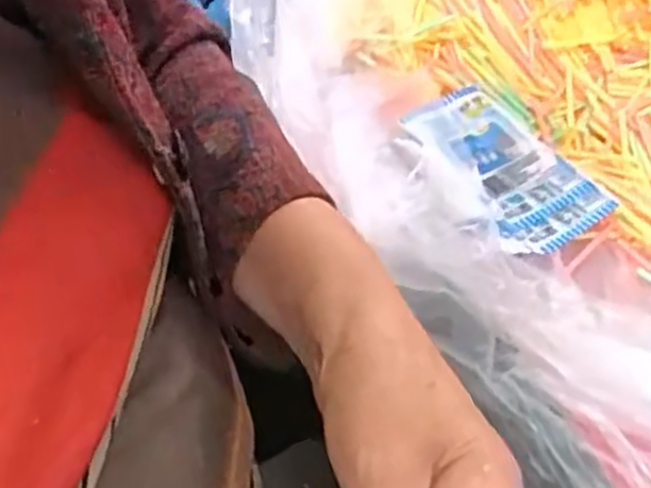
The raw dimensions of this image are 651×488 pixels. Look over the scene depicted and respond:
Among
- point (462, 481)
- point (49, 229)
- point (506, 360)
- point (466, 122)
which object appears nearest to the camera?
point (49, 229)

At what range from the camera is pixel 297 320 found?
30.9 centimetres

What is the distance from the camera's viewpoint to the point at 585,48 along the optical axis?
534 millimetres

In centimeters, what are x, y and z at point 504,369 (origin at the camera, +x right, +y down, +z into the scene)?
(8.0, 5.6, 33.6)

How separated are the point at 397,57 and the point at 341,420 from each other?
31.4 centimetres

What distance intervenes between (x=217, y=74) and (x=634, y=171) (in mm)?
262

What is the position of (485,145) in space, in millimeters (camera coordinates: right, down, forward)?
(94, -58, 444)

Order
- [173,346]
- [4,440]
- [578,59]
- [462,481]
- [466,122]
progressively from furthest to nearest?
[578,59] > [466,122] > [173,346] > [462,481] > [4,440]

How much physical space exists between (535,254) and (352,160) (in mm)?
123

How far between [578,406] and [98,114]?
0.728 ft

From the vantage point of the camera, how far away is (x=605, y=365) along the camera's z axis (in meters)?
0.33

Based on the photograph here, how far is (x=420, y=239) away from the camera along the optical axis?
0.40m

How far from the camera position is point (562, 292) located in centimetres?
36.7

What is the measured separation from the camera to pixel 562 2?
0.56 m

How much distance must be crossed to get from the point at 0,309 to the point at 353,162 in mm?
275

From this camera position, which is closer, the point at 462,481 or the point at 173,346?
the point at 462,481

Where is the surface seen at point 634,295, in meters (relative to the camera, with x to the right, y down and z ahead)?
(0.158, 0.026, 0.384)

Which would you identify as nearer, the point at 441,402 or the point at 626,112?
the point at 441,402

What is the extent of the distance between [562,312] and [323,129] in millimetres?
185

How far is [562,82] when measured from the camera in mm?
520

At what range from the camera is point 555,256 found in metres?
0.39

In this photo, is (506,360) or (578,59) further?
(578,59)

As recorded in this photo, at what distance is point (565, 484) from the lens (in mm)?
300
